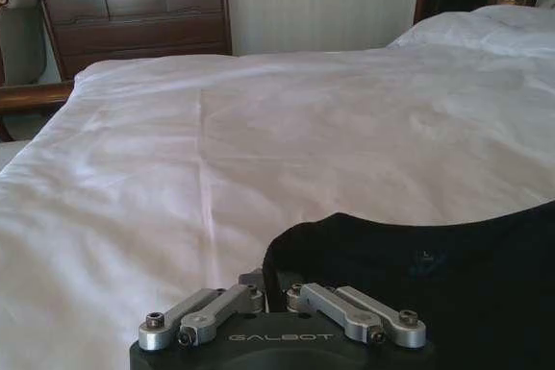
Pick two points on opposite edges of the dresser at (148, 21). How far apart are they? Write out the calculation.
Physical size: about 112.9 cm
Opposite edges: (49, 33), (228, 13)
Apparent size = sqrt((228 - 49)^2 + (33 - 13)^2) = 180 px
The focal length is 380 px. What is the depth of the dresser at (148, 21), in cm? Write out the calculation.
Depth = focal length * physical size / apparent size = 380 * 112.9 / 180 = 238.3 cm
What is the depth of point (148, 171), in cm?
46.7
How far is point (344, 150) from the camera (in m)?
0.49
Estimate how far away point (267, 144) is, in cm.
51.4
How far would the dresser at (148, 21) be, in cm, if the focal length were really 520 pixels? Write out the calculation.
Depth = focal length * physical size / apparent size = 520 * 112.9 / 180 = 326.2 cm
